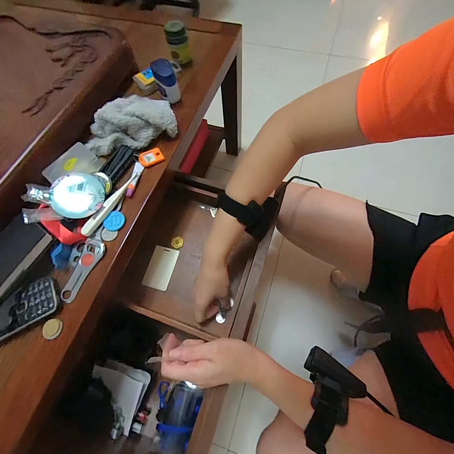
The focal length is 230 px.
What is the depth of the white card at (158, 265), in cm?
47.4
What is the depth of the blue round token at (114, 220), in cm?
35.3
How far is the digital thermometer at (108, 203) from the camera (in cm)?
35.4
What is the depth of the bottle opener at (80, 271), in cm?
32.4
